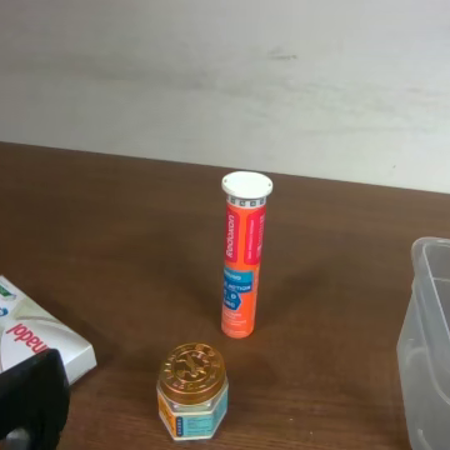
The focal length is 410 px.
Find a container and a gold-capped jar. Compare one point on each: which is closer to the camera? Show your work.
Container: at (245, 185), depth ≈ 27.7 cm
Gold-capped jar: at (193, 376), depth ≈ 23.8 cm
Compare the depths: 23.8 < 27.7
Closer to the camera: gold-capped jar
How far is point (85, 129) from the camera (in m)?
0.633
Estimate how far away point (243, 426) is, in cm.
26.7
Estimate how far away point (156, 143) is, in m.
0.632
